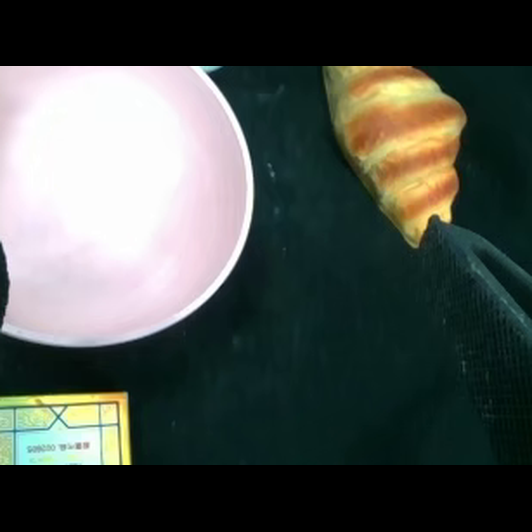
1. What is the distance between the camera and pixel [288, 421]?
~28.6 cm
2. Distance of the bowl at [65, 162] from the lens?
~26.6 cm
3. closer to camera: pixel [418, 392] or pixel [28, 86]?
pixel [28, 86]
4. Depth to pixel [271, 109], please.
~35.5 cm
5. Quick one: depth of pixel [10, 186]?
~25.3 cm
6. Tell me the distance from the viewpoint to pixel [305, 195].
~34.3 cm
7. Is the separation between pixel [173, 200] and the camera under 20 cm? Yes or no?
no
